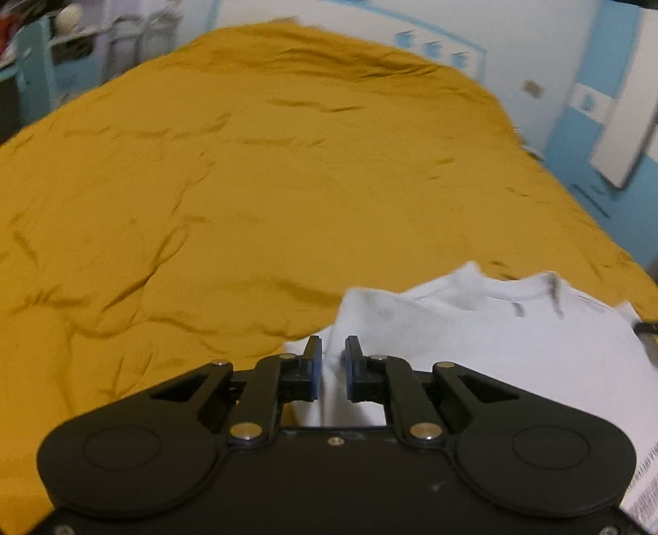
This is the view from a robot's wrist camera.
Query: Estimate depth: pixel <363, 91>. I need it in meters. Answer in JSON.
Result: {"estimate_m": 0.920}
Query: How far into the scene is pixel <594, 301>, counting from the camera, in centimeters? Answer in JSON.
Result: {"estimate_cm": 32.0}
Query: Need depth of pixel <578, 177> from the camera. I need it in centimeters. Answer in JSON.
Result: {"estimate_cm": 144.0}
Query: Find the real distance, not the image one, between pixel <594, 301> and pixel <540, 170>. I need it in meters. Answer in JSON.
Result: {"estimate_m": 0.777}
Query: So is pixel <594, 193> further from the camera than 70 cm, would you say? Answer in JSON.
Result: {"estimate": true}
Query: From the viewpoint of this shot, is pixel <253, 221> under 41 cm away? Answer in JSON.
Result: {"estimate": true}
